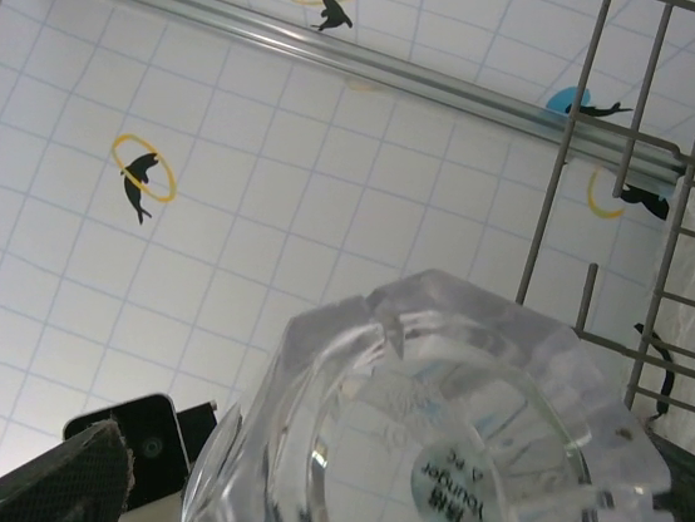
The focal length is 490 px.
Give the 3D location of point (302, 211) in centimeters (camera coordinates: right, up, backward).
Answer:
(-6.0, 6.7, -66.4)

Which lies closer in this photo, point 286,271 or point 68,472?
point 68,472

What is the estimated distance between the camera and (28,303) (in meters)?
0.652

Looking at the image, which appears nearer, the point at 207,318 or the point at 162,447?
the point at 162,447

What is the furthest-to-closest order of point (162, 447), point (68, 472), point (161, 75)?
point (161, 75) → point (162, 447) → point (68, 472)

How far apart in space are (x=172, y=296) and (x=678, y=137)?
26.48 inches

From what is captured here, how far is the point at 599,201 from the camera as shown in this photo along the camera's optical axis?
2.175 feet

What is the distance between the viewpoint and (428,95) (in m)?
0.654

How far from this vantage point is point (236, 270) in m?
0.656

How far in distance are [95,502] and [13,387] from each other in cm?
69.6

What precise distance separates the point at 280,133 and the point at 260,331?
27.0cm

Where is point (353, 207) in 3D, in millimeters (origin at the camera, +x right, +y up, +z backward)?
(8, 72, -664)

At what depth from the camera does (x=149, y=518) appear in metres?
0.183

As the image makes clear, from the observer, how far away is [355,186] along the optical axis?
0.667m

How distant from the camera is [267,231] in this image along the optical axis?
0.661m

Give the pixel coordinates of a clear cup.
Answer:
(435,426)

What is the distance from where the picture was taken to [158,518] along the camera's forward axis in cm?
18.5

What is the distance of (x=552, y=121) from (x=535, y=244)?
43.9cm
